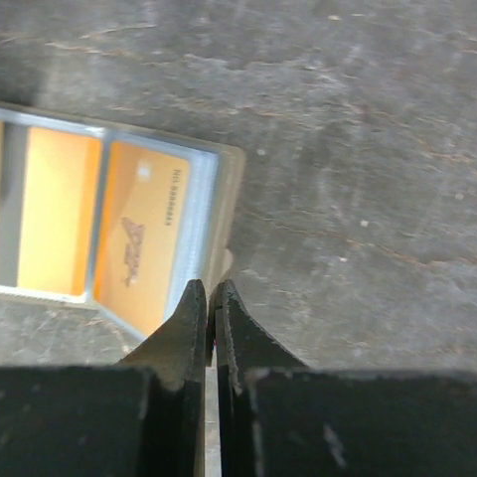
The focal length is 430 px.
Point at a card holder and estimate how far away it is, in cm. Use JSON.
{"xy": [94, 199], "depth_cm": 22.4}
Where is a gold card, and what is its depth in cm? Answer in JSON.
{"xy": [130, 292], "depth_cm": 20.4}
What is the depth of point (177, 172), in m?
0.18
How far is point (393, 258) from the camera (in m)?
0.25
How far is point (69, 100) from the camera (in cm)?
21.7
